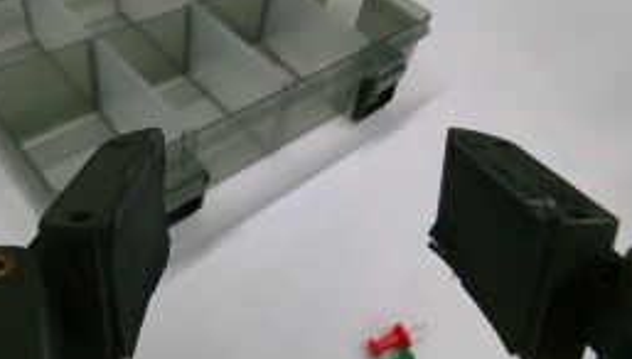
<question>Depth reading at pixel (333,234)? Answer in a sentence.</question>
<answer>Pixel (333,234) is at a depth of 0.218 metres.</answer>
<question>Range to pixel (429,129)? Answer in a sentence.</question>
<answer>In camera coordinates, pixel (429,129) has a depth of 0.273 metres.</answer>
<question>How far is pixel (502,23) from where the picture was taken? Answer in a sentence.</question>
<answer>Along the camera's viewing axis, pixel (502,23) is 0.358 metres out.</answer>
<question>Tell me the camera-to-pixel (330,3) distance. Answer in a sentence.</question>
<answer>In camera coordinates, pixel (330,3) has a depth of 0.299 metres.</answer>
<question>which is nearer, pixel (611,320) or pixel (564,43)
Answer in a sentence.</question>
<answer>Of pixel (611,320) and pixel (564,43), nearest the camera position is pixel (611,320).</answer>
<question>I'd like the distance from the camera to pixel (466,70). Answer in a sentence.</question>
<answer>The distance from the camera to pixel (466,70) is 0.314 metres.</answer>
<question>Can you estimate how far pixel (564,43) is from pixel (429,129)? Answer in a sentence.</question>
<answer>The real-world distance between pixel (429,129) and pixel (564,43) is approximately 0.150 metres.</answer>
